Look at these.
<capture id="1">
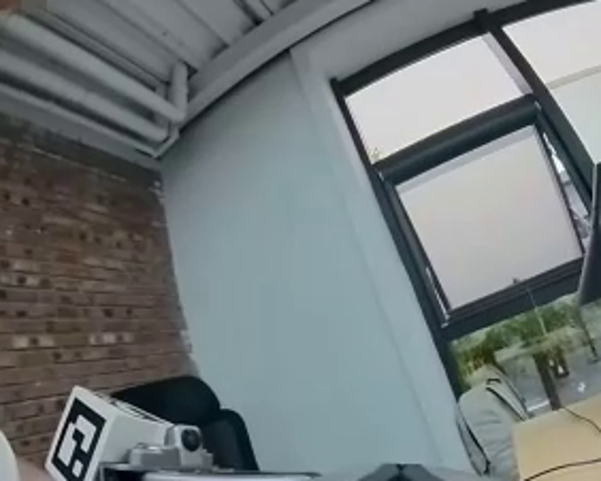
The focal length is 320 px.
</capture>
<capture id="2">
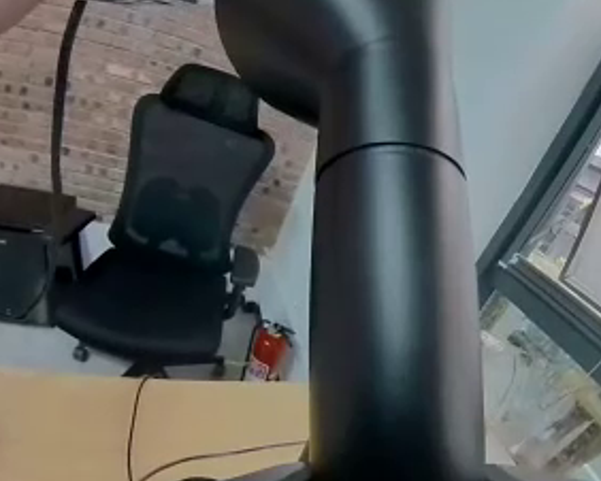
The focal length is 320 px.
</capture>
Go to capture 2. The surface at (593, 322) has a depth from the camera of 0.53 m.
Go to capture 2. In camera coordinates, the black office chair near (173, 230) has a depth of 1.29 m.
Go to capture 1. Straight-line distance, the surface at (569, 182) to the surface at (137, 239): 2.18 m.
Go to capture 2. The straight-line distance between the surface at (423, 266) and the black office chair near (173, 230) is 1.32 m.
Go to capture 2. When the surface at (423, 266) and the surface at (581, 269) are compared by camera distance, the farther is the surface at (581, 269).
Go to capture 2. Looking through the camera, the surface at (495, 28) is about 0.75 m away.
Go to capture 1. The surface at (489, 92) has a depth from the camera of 1.48 m.
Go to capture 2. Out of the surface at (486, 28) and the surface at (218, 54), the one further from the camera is the surface at (218, 54).
